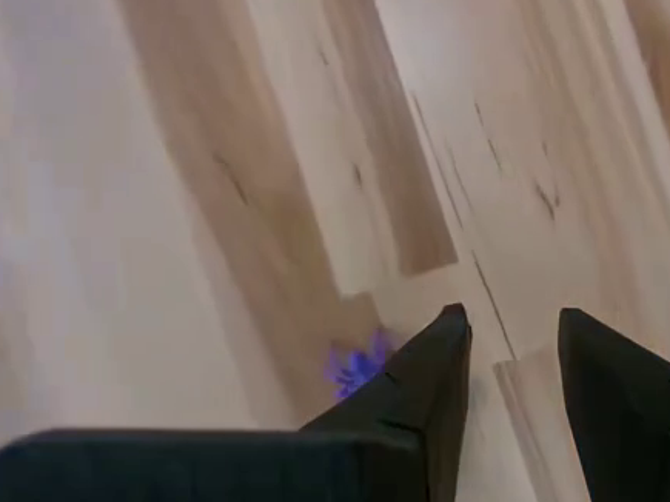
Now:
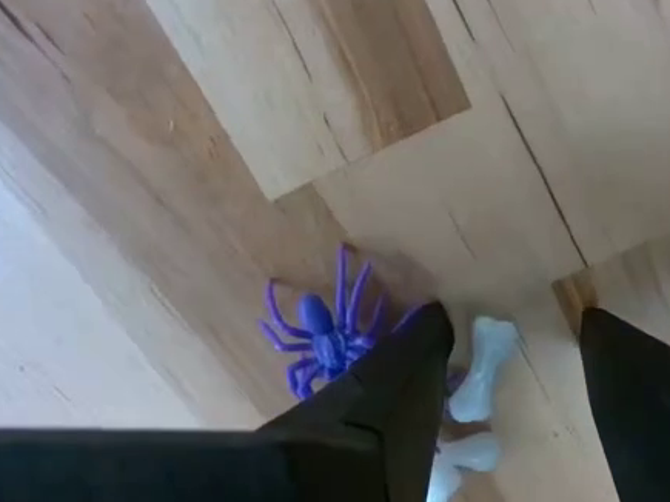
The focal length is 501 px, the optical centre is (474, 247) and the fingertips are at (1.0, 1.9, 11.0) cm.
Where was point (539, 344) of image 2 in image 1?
[483, 412]
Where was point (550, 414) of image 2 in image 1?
[488, 462]
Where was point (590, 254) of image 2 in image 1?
[517, 350]
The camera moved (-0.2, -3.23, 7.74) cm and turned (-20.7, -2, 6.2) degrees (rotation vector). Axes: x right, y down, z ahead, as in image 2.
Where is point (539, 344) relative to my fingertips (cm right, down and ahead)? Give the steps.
Same point in image 1: (483, 412)
Lens distortion: small
With the camera's turn undone = (483, 412) rotated by (20.7, 2, -6.2) degrees = (507, 223)
Parallax in y = 223 − 344 = -121 px
Pixels from centre = 223 − 247 = -24 px
Depth = (focal length × move down − pixels from centre × move ahead) / parallax = (501 × (-3.23) − (-24) × 7.74) / (-121) = (-1618.23 − (-185.76)) / (-121) = -1432.47 / (-121) = 11.8 cm
Right of the camera = (x − centre x) × depth / focal length = (539 − 474) × 11.8 / 501 = 1.5 cm
Down from the camera = (y − centre y) × depth / focal length = (344 − 247) × 11.8 / 501 = 2.3 cm
Offset = (right, down, depth) − fingertips = (1.5, 2.3, 11.8) − (1.0, 1.9, 11.0) = (0.5, 0.4, 0.8) cm
Is that point where the fingertips would close? maybe
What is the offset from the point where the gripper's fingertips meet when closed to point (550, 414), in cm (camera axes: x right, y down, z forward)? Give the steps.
Same point in image 1: (488, 462)
Lens distortion: small
With the camera's turn undone = (488, 462) rotated by (20.7, 2, -6.2) degrees = (516, 266)
Parallax in y = 266 − 414 = -148 px
Pixels from centre = 266 − 247 = 19 px
Depth = (focal length × move down − pixels from centre × move ahead) / parallax = (501 × (-3.23) − 19 × 7.74) / (-148) = (-1618.23 − 147.06) / (-148) = -1765.29 / (-148) = 11.9 cm
Right of the camera = (x − centre x) × depth / focal length = (550 − 474) × 11.9 / 501 = 1.8 cm
Down from the camera = (y − centre y) × depth / focal length = (414 − 247) × 11.9 / 501 = 4.0 cm
Offset = (right, down, depth) − fingertips = (1.8, 4.0, 11.9) − (1.0, 1.9, 11.0) = (0.8, 2.1, 0.9) cm
Is that point where the fingertips would close? no
